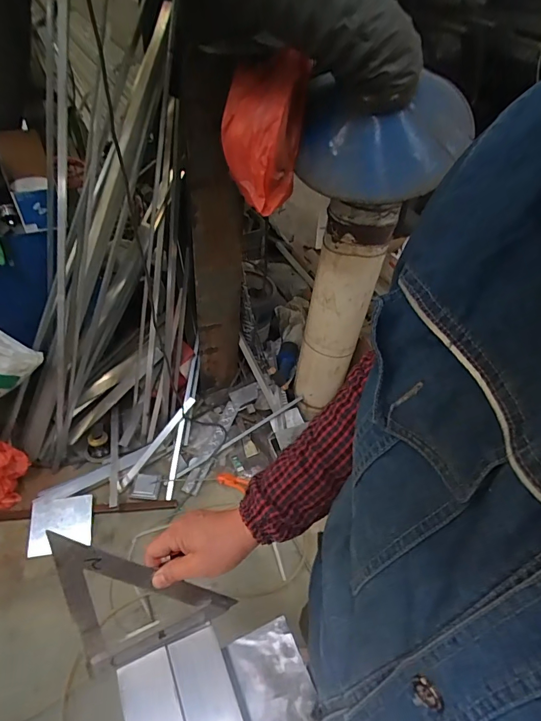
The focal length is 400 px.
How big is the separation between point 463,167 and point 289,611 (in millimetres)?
1360

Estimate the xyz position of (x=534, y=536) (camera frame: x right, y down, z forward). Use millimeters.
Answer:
(120, 80, 183)

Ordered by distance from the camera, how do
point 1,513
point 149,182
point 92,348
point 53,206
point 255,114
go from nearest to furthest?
point 255,114, point 53,206, point 1,513, point 92,348, point 149,182

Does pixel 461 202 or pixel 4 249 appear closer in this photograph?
pixel 461 202

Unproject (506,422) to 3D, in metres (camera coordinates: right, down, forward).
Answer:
(0.118, 0.031, 0.201)

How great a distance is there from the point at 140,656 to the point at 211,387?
129.6 cm

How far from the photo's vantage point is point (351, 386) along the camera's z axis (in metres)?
0.482

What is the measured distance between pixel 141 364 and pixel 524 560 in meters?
1.564

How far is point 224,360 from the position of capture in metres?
1.661

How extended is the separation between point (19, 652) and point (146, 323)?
1.156 meters

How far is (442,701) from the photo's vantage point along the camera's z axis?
0.702ft

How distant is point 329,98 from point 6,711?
171.6 cm

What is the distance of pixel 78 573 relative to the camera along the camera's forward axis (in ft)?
1.584

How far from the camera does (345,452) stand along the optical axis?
473 mm

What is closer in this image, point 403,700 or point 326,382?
point 403,700

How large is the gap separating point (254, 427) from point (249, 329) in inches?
15.37

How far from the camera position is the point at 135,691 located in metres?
0.490

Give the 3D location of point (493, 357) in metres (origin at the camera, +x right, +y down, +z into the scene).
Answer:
(0.122, -0.002, 0.220)

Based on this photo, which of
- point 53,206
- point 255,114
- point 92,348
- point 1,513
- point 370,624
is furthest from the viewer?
point 92,348

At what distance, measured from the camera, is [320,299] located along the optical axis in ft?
4.443

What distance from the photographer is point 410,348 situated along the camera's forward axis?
10.41 inches

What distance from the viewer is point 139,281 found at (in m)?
1.636

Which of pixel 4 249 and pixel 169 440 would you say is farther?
pixel 169 440
